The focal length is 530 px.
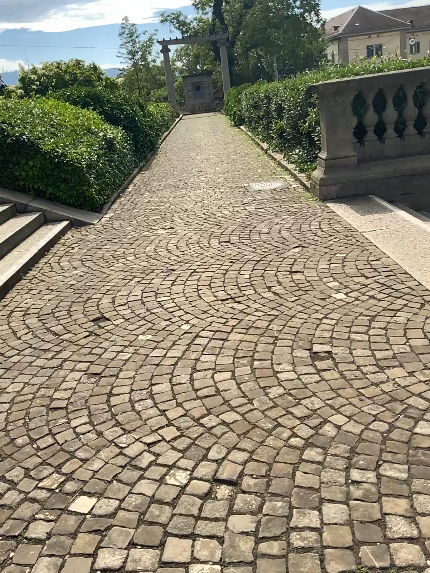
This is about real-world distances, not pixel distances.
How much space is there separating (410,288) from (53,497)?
270cm

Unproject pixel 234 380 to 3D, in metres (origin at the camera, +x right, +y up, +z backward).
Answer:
(0.10, -0.50, -2.83)

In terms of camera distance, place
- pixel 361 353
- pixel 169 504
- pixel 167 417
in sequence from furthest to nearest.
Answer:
pixel 361 353
pixel 167 417
pixel 169 504

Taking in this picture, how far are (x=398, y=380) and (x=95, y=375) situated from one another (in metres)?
1.66

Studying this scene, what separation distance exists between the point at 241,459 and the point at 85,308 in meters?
2.33

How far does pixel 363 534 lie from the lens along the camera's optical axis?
5.86 ft

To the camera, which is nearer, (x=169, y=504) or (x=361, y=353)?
(x=169, y=504)

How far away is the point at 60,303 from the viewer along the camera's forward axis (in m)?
4.37

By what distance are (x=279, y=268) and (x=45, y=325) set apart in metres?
1.92

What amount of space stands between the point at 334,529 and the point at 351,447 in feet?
1.46

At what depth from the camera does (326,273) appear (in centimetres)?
422

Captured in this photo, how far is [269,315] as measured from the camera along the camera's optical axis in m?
3.58

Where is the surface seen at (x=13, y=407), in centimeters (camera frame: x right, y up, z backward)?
(-108, -65, -286)

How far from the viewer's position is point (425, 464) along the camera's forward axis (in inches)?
81.0

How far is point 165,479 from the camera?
215 centimetres

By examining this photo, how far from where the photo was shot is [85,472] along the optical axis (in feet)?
7.42

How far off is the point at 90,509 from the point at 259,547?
2.23 ft

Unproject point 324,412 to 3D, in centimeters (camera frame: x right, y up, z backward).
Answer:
(50, -58, -247)

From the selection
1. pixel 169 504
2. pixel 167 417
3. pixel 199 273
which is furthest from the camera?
pixel 199 273

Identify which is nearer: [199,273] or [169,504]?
[169,504]

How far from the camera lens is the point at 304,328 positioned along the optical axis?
132 inches

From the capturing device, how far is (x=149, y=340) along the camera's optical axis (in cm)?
343
